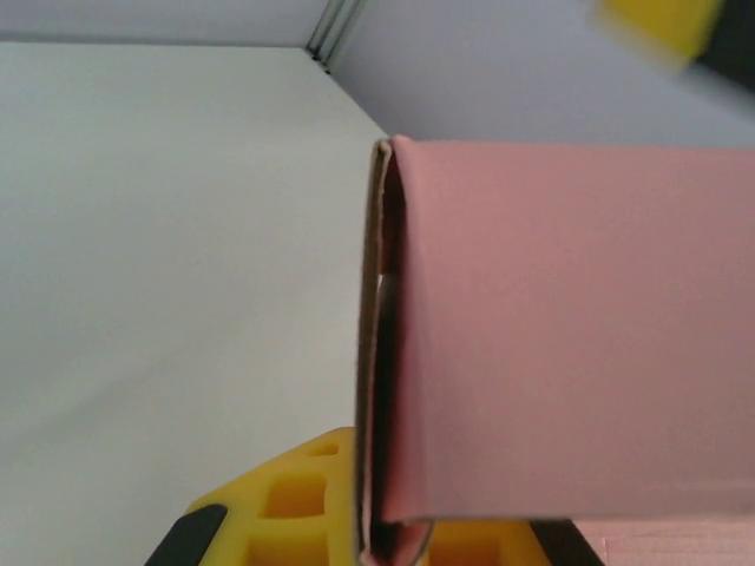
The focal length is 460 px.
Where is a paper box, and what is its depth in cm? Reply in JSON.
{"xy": [557, 327], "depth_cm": 5.2}
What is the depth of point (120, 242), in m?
0.302
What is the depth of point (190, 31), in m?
0.497
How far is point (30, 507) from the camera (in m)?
0.201
